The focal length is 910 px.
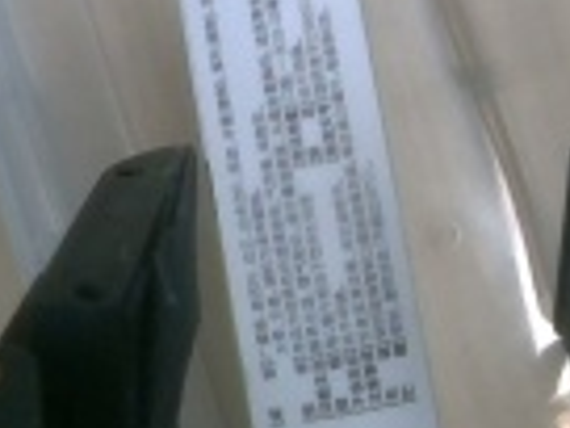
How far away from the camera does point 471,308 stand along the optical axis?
0.236 metres

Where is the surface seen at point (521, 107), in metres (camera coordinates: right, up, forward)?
(0.062, 0.028, 0.235)

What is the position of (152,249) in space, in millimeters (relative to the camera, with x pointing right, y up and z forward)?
(-12, -3, 85)

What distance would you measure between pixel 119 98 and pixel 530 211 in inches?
4.37

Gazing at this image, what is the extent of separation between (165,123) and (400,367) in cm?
12.4

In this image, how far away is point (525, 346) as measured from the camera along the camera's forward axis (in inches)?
9.26

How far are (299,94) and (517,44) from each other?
119mm

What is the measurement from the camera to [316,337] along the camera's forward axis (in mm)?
134

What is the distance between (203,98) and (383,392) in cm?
5.1

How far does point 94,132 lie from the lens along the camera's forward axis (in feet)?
0.786

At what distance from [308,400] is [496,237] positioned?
0.379 feet

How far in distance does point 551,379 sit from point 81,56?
14.8 centimetres

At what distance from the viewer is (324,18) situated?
0.136m

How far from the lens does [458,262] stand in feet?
0.773

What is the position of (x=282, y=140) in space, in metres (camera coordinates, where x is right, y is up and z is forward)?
(0.000, 0.011, 0.135)

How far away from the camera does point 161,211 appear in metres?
0.091

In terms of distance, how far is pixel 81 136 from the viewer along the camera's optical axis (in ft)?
0.787

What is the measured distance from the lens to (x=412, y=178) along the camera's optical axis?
236 mm
